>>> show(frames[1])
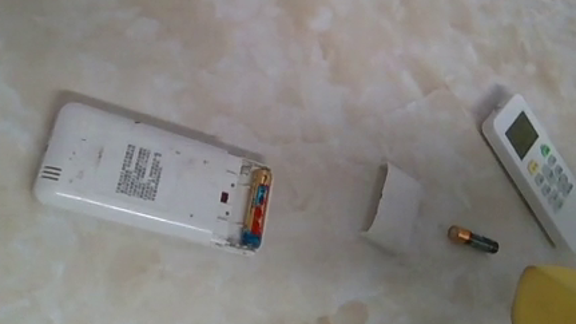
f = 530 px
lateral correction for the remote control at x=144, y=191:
left
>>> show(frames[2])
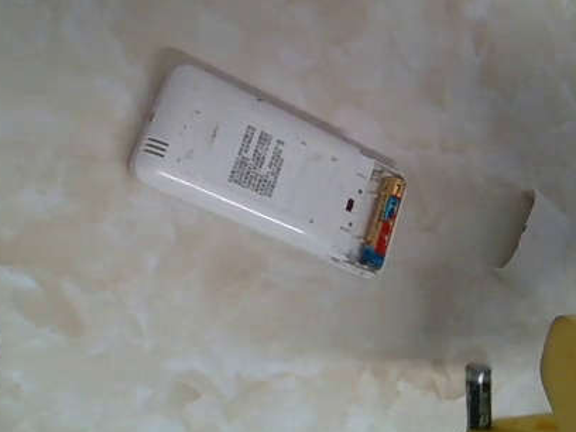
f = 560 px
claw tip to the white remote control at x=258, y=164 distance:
14.2 centimetres
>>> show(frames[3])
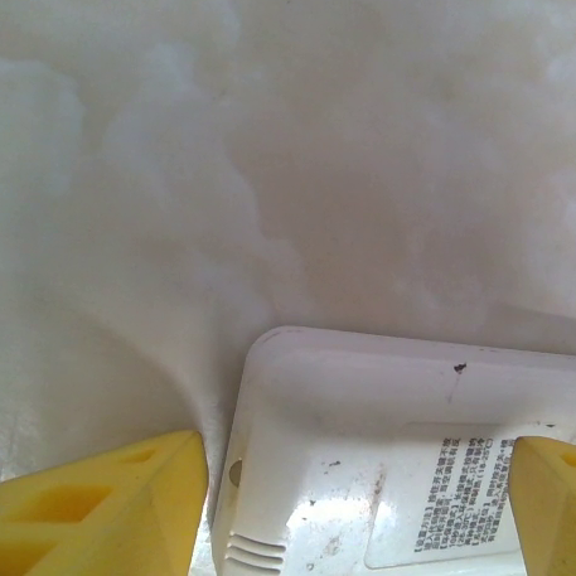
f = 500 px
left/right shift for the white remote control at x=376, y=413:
right by 0.3 centimetres
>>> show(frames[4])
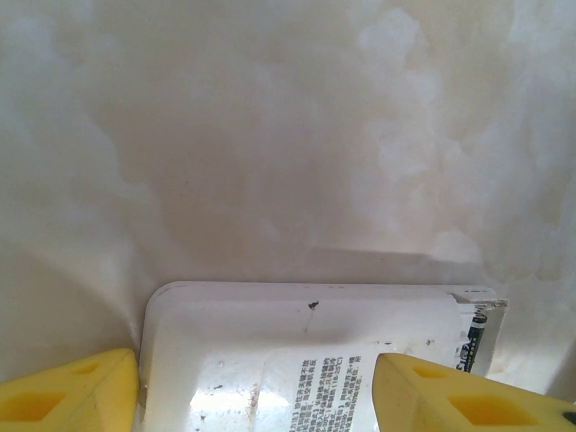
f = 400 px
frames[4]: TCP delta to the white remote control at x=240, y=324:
left by 0.4 centimetres, up by 1.3 centimetres and forward by 0.1 centimetres
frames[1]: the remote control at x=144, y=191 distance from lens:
26.9 centimetres
